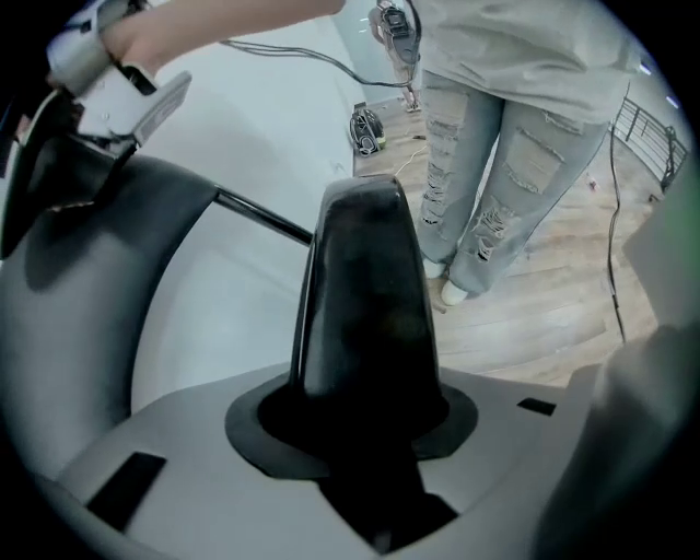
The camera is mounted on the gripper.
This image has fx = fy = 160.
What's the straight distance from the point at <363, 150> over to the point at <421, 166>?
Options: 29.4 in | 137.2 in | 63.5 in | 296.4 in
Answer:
29.4 in
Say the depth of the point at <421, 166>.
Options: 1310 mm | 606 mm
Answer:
1310 mm
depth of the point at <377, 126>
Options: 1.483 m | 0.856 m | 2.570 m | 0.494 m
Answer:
1.483 m
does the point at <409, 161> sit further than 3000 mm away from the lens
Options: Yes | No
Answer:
No
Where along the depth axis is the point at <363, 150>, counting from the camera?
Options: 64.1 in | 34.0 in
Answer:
64.1 in
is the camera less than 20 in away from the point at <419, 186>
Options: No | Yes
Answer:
No
